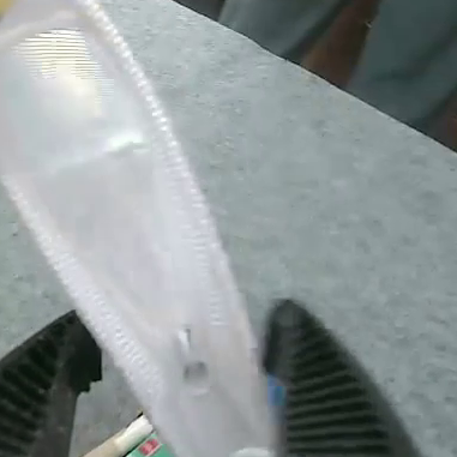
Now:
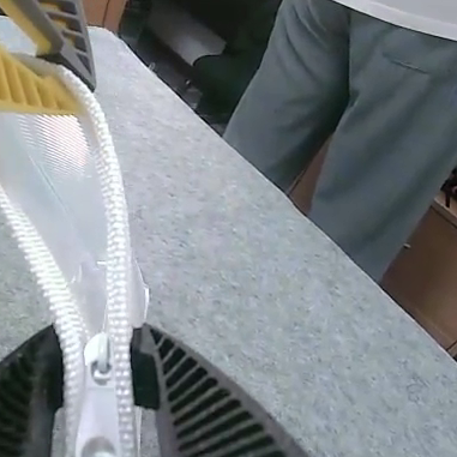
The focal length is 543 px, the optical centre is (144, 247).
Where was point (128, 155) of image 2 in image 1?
hidden
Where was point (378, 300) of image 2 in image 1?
[376, 124]
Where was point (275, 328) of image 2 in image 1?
[267, 196]
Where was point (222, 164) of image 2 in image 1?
[171, 27]
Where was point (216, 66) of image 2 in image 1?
out of view
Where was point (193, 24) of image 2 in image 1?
out of view
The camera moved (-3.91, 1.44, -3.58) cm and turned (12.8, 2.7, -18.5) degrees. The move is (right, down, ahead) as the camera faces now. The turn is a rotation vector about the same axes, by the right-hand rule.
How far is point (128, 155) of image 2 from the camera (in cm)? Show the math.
In image 1: hidden, so can't triangulate
Depth by eye ≈ 54.1 cm
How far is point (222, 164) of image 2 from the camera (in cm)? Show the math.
In image 1: (171, 27)
Lens distortion: small
With the camera's turn undone = (171, 27) rotated by (-12.8, -2.7, 18.5) degrees = (190, 171)
Disparity in x = 190 - 222 = -32 px
Pixels from centre = 190 - 144 = 46 px
Depth = (focal length * move right - pixels from centre * move ahead) / disparity = (543 * (-3.91) - 46 * (-3.58)) / (-32) = (-2123.13 - (-164.68)) / (-32) = -1958.45 / (-32) = 61.2 cm
